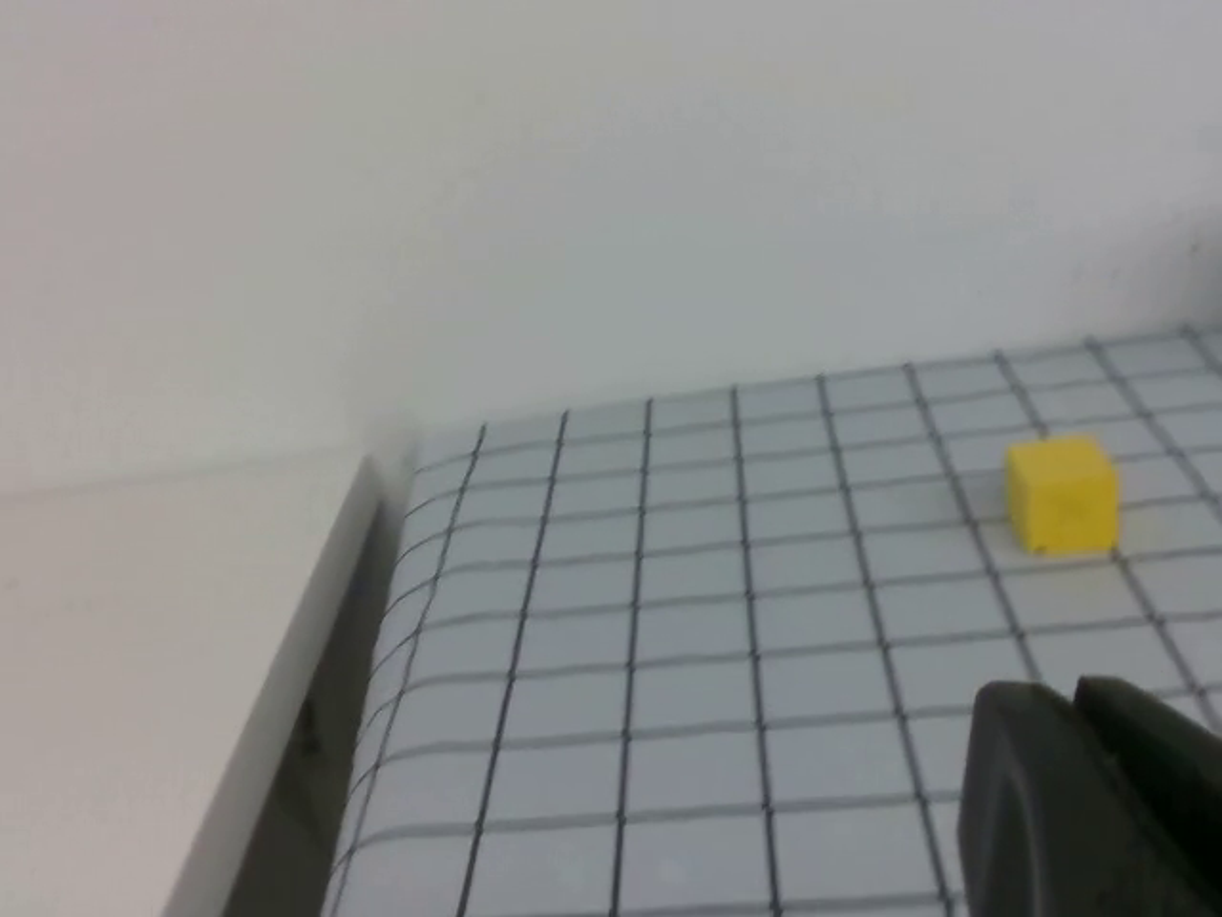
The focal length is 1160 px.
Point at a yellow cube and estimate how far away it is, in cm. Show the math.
Location: (1062, 482)
Edges: (1062, 436), (1062, 553)
Size in pixels = 553 - 436 = 117 px
Real size: about 4.8 cm
Distance from the camera = focal length * real size / size in pixels = 1160 * 4.8 / 117 = 47.6 cm
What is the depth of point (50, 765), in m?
0.473
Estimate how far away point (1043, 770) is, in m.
0.093
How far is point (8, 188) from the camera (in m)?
0.631
